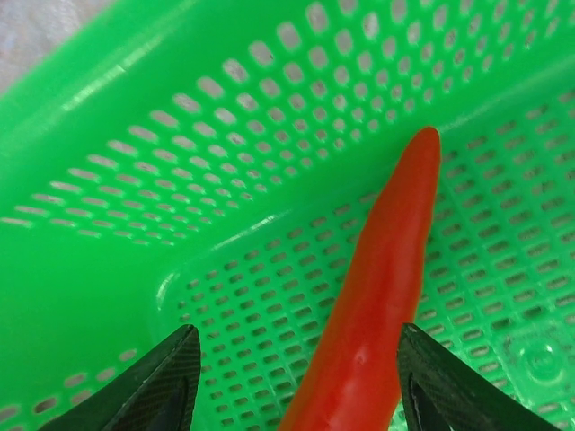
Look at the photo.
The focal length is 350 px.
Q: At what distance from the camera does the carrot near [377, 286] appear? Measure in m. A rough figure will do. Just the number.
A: 0.13
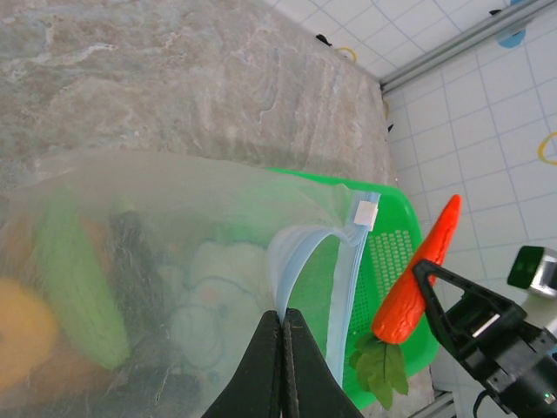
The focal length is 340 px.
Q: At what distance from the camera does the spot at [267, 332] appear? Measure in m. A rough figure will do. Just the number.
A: 0.08
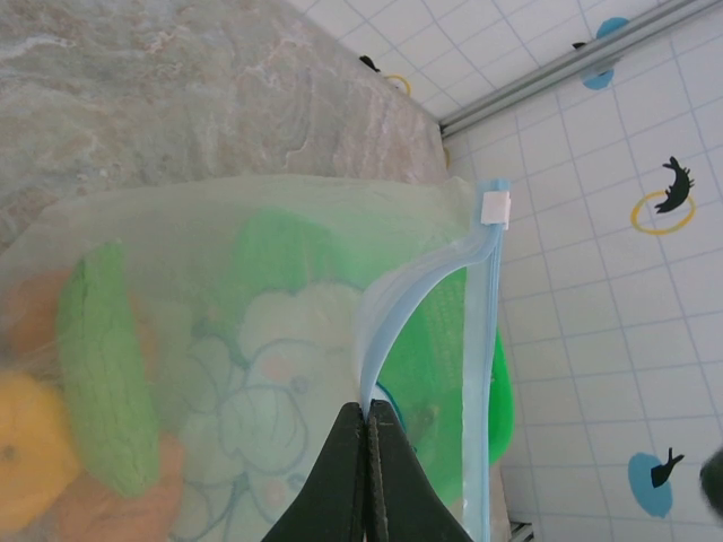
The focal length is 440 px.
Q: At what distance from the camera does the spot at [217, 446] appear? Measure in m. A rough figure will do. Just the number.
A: 0.30
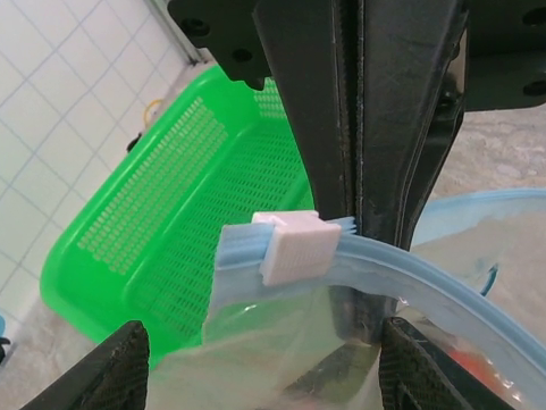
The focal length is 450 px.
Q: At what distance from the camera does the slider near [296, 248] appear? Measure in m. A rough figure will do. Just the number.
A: 0.08
